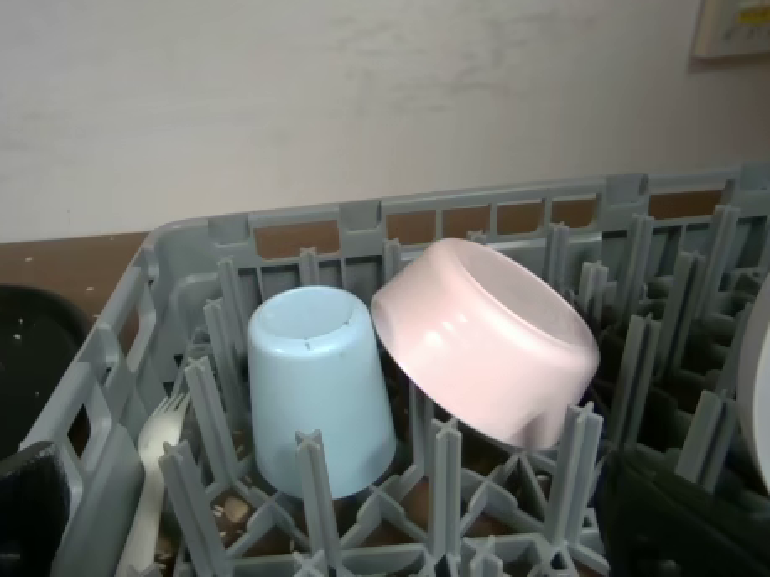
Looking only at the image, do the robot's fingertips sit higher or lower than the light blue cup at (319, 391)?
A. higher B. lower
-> B
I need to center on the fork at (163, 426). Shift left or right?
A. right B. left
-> B
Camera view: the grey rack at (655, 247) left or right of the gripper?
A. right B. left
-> A
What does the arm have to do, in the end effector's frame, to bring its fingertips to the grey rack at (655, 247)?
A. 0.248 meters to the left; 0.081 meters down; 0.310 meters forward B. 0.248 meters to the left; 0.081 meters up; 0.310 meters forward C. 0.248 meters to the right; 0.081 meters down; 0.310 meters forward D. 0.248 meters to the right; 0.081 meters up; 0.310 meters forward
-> C
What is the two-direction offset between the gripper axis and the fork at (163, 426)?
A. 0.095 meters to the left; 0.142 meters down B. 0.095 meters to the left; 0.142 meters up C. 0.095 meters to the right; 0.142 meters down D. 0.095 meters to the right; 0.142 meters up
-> A
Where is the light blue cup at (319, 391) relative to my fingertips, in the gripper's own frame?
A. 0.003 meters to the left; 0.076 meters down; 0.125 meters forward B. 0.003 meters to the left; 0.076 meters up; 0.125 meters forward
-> A
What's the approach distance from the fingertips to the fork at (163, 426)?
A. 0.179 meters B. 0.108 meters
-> A
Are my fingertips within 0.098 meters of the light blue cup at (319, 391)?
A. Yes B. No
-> B
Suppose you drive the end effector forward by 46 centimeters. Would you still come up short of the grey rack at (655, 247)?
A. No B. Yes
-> A
